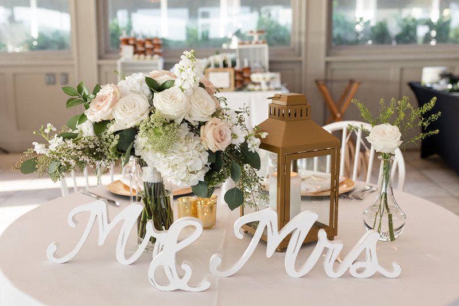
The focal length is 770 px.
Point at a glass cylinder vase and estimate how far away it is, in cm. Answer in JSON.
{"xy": [152, 202], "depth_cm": 197.1}
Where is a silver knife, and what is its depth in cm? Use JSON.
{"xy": [98, 197], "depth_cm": 223.2}
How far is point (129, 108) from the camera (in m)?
1.830
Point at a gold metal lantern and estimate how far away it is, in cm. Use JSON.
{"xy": [299, 166], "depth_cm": 206.8}
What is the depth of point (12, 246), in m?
2.041
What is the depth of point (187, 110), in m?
1.856
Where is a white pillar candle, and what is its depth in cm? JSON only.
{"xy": [292, 193], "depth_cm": 198.9}
